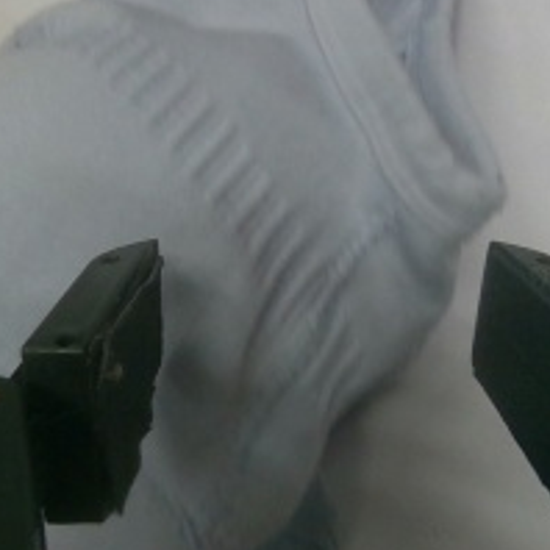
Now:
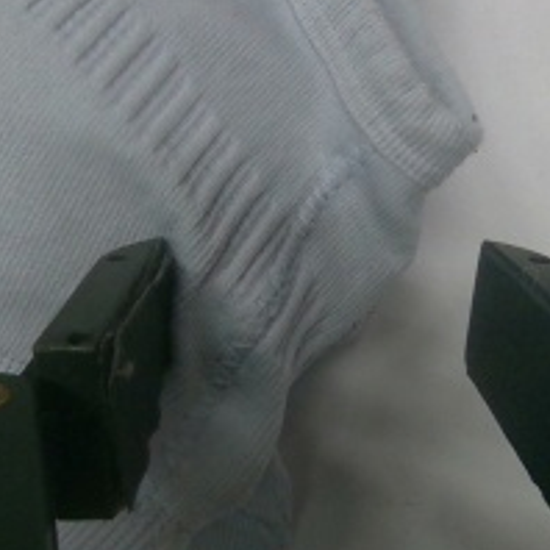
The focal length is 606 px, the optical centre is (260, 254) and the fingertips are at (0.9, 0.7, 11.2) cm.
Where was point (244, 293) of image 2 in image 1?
[285, 334]
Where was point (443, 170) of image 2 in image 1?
[469, 227]
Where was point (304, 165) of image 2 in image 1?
[344, 222]
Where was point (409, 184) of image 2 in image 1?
[439, 240]
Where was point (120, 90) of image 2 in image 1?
[187, 153]
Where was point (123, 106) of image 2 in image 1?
[188, 167]
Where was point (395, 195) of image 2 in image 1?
[427, 250]
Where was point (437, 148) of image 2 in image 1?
[462, 208]
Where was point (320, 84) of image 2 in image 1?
[360, 150]
